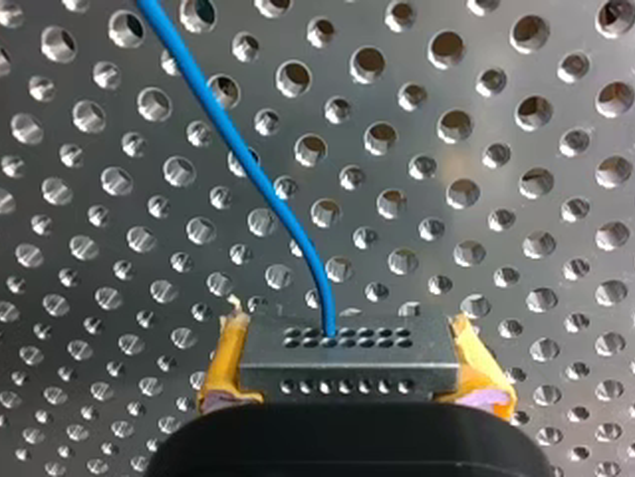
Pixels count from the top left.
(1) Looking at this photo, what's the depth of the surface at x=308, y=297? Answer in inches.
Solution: 7.7 in
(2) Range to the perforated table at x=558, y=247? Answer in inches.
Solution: 6.9 in
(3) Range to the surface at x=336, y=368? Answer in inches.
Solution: 4.4 in
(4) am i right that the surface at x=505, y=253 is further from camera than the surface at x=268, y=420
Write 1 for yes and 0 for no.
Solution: 1
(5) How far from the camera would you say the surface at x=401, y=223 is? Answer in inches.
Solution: 7.0 in
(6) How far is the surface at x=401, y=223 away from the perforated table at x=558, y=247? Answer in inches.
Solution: 1.8 in
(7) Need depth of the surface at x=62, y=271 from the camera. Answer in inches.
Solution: 8.0 in
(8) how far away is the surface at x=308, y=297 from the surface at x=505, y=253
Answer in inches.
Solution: 2.5 in
